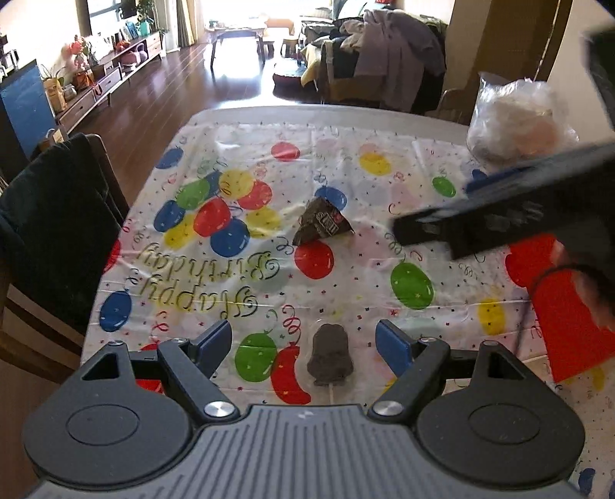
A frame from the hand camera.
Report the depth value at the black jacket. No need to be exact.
The black jacket is at a depth of 37 cm.
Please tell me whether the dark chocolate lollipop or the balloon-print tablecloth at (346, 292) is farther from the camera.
Of the two, the dark chocolate lollipop and the balloon-print tablecloth, the farther is the balloon-print tablecloth.
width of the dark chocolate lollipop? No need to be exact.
A grasp on the dark chocolate lollipop requires a jaw opening of about 3 cm.
